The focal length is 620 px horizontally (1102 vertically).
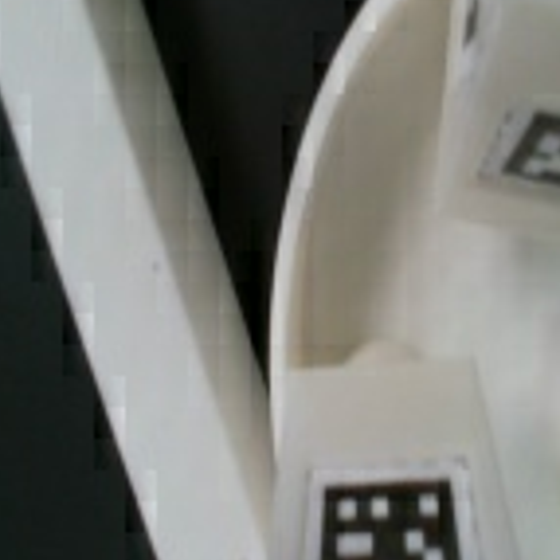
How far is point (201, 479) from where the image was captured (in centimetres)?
12.6

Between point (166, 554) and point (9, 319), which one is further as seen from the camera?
point (9, 319)

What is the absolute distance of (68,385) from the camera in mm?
161

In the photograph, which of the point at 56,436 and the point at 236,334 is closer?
the point at 236,334

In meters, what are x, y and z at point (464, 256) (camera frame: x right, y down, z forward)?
(0.041, -0.003, 0.135)

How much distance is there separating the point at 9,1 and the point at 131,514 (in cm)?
7.4

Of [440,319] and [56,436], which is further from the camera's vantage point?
[56,436]

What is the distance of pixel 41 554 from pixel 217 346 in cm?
6.7

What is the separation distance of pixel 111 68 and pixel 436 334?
2.95 inches

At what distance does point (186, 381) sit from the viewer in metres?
0.12

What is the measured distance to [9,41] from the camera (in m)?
0.12

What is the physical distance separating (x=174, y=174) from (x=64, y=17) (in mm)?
27

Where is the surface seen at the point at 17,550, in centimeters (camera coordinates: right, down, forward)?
(-6.7, 3.9, 16.8)

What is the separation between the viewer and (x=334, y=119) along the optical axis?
0.13 metres

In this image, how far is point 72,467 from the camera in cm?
16.3

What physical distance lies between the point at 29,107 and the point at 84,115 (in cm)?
1.0

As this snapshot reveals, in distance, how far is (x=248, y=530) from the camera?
125mm

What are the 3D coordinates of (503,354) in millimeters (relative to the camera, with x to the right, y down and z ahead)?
(50, 9, 135)

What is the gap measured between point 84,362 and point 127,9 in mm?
52

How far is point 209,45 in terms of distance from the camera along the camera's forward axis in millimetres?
147

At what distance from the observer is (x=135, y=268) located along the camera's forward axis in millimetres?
124
